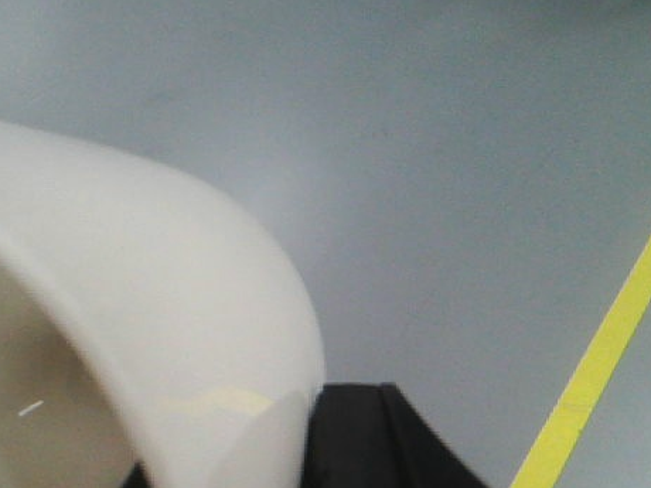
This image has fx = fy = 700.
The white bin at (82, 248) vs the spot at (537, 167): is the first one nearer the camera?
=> Yes
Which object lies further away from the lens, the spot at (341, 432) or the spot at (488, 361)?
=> The spot at (488, 361)
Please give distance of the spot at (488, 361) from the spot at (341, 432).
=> 1.2 metres
